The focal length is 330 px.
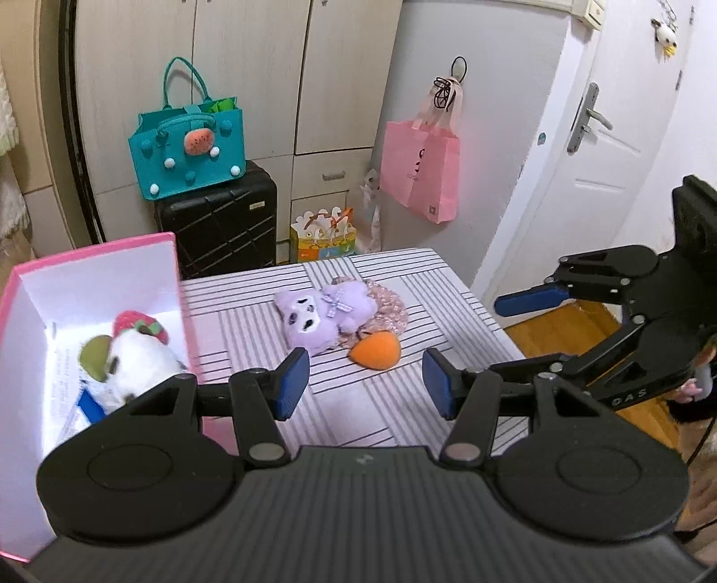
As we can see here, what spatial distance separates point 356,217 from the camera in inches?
53.08

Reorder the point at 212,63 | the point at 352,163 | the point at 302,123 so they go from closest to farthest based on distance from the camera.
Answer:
the point at 212,63 → the point at 302,123 → the point at 352,163

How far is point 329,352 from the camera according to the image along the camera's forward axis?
359mm

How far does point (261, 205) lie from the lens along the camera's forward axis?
0.90m

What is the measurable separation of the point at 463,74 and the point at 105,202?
44.91 inches

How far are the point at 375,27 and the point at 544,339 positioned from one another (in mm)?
1427

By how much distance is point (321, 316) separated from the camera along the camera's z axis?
13.26 inches

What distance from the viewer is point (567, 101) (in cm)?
63.7

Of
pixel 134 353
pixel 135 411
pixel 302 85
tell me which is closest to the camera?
pixel 135 411

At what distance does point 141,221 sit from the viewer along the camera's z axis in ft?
2.97

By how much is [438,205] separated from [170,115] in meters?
0.80

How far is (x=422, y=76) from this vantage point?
3.163 ft

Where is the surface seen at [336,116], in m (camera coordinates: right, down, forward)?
(-0.089, -0.565, 1.090)

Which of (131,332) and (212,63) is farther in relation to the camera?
(212,63)

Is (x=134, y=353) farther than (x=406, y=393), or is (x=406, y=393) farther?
(x=406, y=393)

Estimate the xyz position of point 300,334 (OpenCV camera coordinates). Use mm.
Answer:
(-62, 58, 330)

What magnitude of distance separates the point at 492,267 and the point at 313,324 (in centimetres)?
78.9

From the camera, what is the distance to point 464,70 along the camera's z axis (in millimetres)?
809

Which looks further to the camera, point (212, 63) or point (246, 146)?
point (246, 146)

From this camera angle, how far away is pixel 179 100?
0.74 meters

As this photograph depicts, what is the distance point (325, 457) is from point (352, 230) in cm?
128.6

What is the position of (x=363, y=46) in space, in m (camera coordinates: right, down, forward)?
(0.004, -0.780, 0.943)

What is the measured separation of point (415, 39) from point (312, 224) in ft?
2.67
